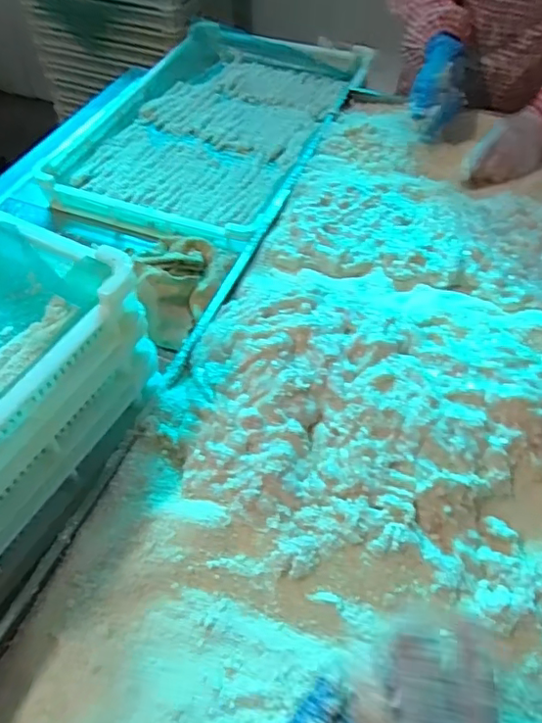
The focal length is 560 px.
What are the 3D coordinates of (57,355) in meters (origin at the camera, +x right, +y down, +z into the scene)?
(-0.171, -0.005, 0.452)

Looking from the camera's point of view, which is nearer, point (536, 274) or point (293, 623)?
point (293, 623)

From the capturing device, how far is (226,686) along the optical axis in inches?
18.05

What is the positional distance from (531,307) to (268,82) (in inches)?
29.89

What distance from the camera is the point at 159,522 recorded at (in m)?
0.522

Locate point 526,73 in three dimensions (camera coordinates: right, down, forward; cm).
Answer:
(41.8, -46.9, 92.2)

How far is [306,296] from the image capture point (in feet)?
2.131

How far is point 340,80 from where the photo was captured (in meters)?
1.102

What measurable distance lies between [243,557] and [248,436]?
0.112m

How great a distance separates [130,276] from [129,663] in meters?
0.320

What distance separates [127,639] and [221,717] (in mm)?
104

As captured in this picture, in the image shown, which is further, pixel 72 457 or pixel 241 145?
pixel 241 145

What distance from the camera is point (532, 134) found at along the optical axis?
834 millimetres

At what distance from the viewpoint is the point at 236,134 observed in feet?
3.300

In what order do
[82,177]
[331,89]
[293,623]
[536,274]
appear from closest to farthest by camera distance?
1. [293,623]
2. [536,274]
3. [82,177]
4. [331,89]

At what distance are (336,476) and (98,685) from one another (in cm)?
26.0

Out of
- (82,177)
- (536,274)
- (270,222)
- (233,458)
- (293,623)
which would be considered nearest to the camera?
(293,623)

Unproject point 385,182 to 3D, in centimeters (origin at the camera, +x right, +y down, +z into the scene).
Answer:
(16.6, -25.7, 81.2)

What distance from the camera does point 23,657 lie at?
0.469 meters

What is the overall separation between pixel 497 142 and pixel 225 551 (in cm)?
69.5

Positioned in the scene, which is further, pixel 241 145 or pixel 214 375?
pixel 241 145

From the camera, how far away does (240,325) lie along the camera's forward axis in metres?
0.631

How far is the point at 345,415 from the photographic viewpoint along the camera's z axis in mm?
551
